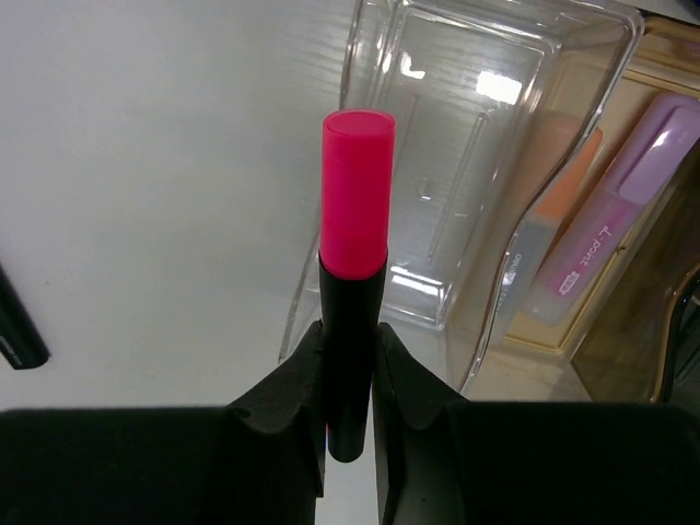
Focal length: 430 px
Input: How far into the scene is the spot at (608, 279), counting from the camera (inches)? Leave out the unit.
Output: 8.8
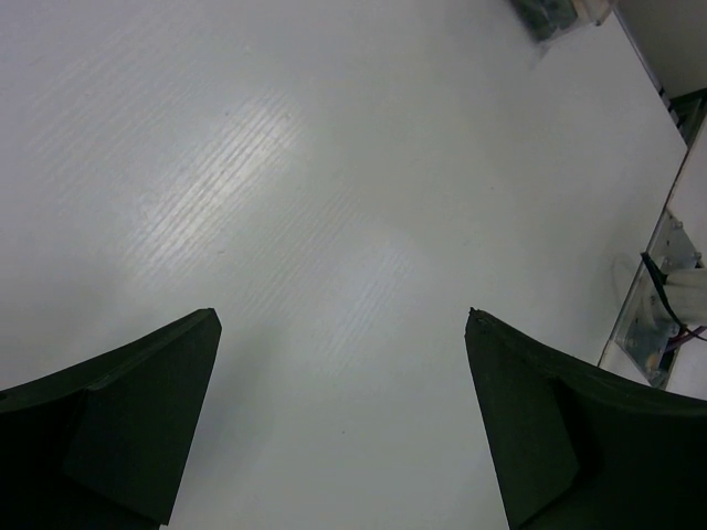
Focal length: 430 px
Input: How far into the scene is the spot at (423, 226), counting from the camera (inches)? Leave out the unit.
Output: 14.2
